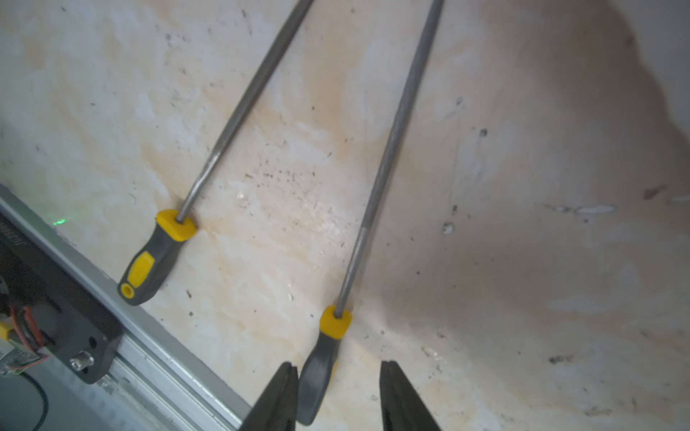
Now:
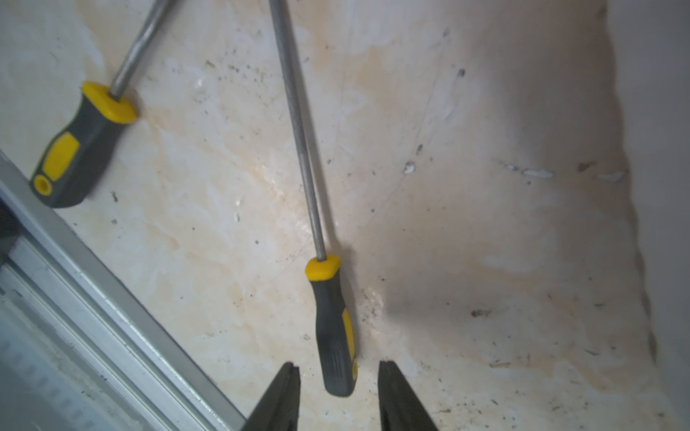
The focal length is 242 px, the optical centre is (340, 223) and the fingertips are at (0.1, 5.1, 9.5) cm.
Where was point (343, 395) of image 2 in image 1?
out of view
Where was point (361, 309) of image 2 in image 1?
[425, 367]
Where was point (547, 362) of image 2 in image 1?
[661, 406]
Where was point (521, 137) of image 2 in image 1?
[565, 178]
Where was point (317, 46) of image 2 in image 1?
[337, 141]
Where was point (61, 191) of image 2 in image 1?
[141, 293]
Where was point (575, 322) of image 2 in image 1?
[685, 359]
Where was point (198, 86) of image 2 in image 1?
[240, 196]
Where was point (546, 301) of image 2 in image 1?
[641, 340]
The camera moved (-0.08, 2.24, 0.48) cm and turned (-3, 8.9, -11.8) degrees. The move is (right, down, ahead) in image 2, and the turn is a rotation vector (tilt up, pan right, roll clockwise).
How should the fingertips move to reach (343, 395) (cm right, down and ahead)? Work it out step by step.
In image 1: out of view, so can't triangulate
Depth by eye: about 10.8 cm
Right of the camera: about 0.1 cm
Down from the camera: about 7.2 cm
From the fingertips = (right, down, depth) - fingertips = (0.1, 7.2, 10.8) - (0.1, 5.1, 9.5) = (0.0, 2.1, 1.3) cm
Is that point where the fingertips would close? no
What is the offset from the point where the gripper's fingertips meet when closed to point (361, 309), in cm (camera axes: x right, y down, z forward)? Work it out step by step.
In image 1: (425, 367)
Lens distortion: small
With the camera's turn undone = (425, 367) rotated by (3, -8.9, 11.8) degrees = (355, 356)
Parallax in y = 356 - 309 = 47 px
Pixels from centre = 356 - 223 = 133 px
Depth = (focal length * move down - pixels from centre * move ahead) / parallax = (242 * 2.24 - 133 * 0.48) / 47 = (542.08 - 63.84) / 47 = 478.24 / 47 = 10.2 cm
Right of the camera: about 0.9 cm
Down from the camera: about 3.4 cm
From the fingertips = (right, down, depth) - fingertips = (0.9, 3.4, 10.2) - (0.1, 5.1, 9.5) = (0.8, -1.7, 0.7) cm
Is that point where the fingertips would close? maybe
